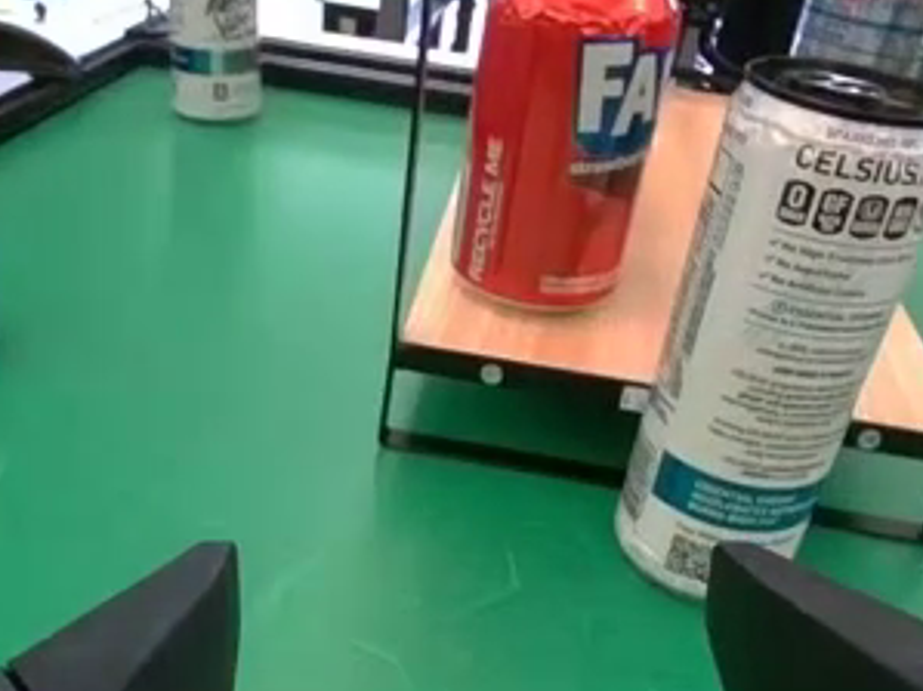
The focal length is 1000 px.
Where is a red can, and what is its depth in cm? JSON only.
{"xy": [581, 23], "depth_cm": 30.8}
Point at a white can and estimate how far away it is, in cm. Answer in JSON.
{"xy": [211, 97], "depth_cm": 63.6}
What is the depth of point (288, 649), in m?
0.283
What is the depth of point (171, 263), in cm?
47.8
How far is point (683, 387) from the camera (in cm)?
28.7
